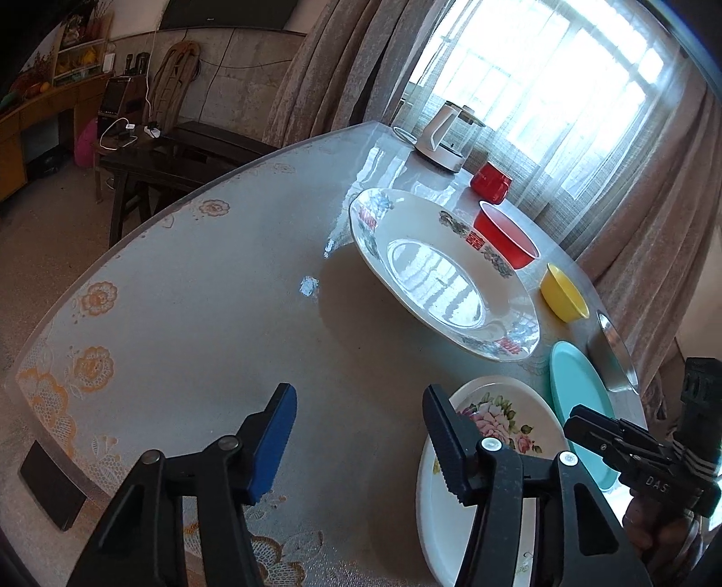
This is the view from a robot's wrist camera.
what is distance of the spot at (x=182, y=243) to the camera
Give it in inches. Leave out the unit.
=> 6.3
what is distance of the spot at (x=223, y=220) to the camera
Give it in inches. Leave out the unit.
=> 7.4
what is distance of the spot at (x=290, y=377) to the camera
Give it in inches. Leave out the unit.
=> 5.5
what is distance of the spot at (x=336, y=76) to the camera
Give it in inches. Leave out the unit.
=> 30.4
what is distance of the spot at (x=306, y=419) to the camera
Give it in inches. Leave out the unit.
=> 5.1
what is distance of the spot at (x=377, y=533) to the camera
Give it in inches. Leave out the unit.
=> 4.1
